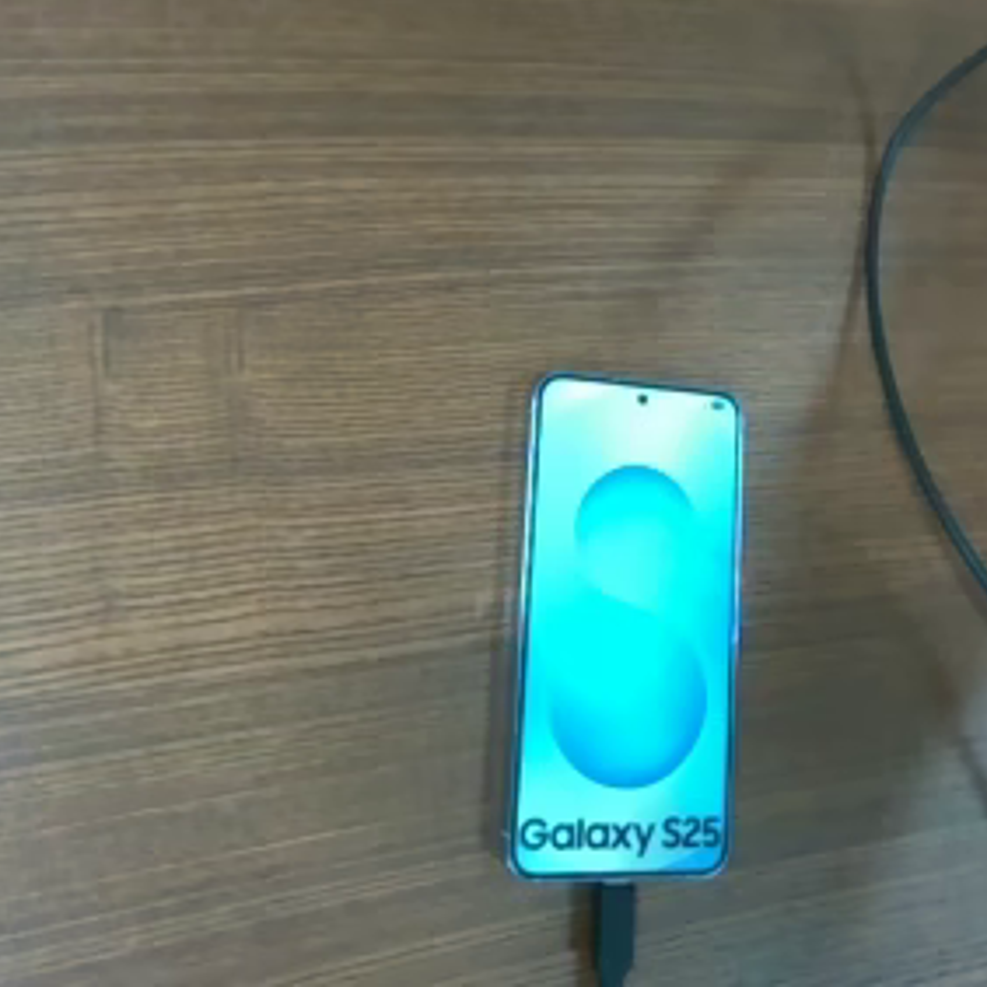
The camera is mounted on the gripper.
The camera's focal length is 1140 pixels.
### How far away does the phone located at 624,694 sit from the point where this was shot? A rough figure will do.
about 13 inches

